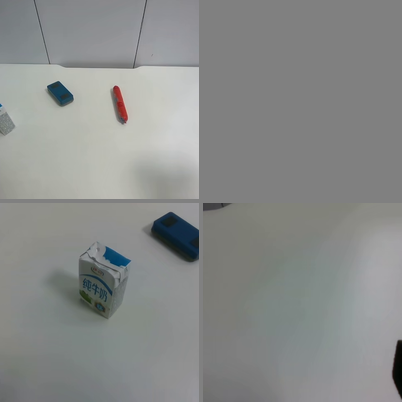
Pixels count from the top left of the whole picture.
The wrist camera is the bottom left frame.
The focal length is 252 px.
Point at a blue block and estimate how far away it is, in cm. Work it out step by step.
Position in the image: (182, 236)
Endpoints: (172, 249), (190, 224)
Apparent span = √((190 − 172)² + (249 − 224)²) = 31 px
Actual span ≈ 6.1 cm
Distance from the camera = focal length × actual span / apparent span = 252 × 6.1 / 31 = 49.6 cm
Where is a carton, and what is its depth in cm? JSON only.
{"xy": [102, 286], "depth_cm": 36.2}
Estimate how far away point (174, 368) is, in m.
0.370
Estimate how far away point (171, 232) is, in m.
0.492
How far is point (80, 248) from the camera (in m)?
0.496
